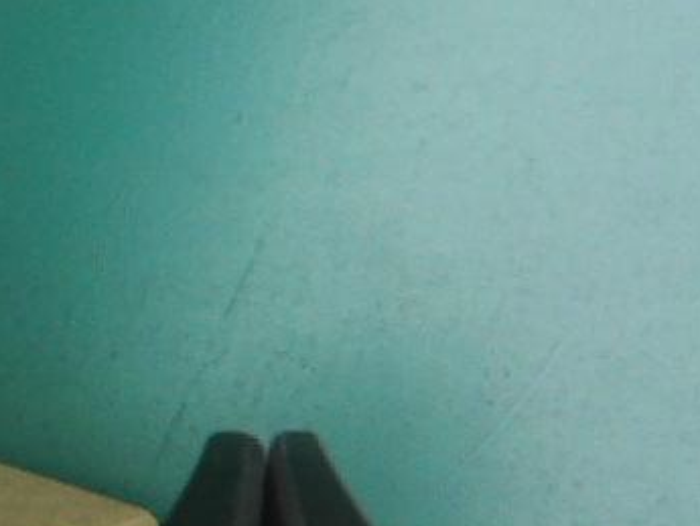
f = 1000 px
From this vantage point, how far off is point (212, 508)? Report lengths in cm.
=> Roughly 9.7 cm.
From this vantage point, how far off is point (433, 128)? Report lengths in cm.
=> Roughly 29.9 cm.
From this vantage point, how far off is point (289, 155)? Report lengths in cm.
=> Roughly 29.9 cm.
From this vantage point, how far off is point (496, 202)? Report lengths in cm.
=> Roughly 29.6 cm.
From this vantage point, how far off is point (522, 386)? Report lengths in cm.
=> Roughly 28.9 cm.
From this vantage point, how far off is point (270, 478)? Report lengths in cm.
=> Roughly 10.5 cm.
